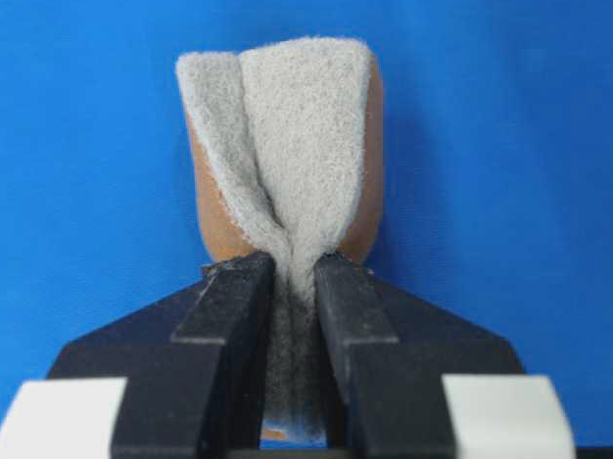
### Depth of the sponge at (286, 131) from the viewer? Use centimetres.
15.8 cm

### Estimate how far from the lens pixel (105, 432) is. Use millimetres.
64 mm

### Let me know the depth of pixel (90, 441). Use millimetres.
63 mm

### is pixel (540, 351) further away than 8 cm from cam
yes

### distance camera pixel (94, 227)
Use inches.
7.3 in

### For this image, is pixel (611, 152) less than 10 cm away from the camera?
no

